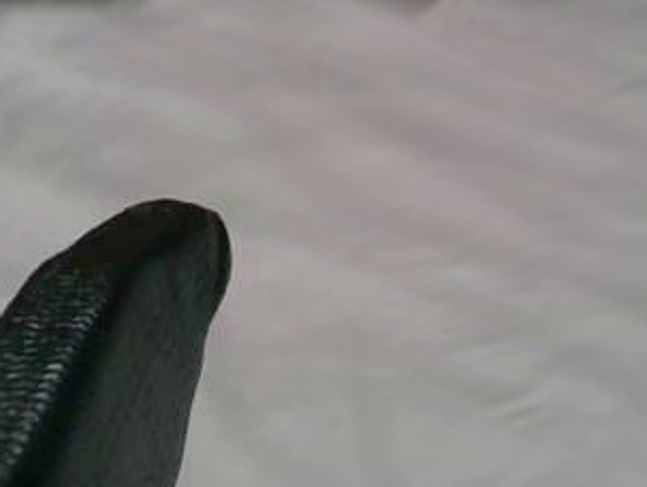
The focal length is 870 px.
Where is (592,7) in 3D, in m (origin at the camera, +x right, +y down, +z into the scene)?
(0.273, -0.240, 0.834)

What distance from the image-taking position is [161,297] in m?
0.085

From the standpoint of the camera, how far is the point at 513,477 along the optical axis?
0.448 m

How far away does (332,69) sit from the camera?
80.5 cm

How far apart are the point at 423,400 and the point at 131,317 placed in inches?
17.09

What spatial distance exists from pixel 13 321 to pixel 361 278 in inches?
20.02

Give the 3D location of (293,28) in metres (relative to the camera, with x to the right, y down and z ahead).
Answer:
(-0.031, -0.217, 0.860)

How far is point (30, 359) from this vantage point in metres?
0.070

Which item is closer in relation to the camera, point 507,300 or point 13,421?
point 13,421

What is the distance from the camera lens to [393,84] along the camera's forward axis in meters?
0.781

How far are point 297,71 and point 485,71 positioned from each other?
176 millimetres

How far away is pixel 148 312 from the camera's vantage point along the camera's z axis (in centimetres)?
8.1

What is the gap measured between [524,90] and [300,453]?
16.50 inches

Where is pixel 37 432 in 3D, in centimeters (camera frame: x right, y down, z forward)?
(-2.0, 1.3, 6.4)

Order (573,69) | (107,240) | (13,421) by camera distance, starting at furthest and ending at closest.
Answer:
(573,69), (107,240), (13,421)

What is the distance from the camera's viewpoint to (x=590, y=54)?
0.774m

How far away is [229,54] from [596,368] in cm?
49.3

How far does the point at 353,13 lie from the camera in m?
0.870

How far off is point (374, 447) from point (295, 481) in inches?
1.79

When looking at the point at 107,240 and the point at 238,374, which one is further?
the point at 238,374

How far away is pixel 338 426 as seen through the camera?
0.488m

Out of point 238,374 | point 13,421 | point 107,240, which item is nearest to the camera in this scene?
point 13,421

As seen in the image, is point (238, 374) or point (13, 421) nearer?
point (13, 421)
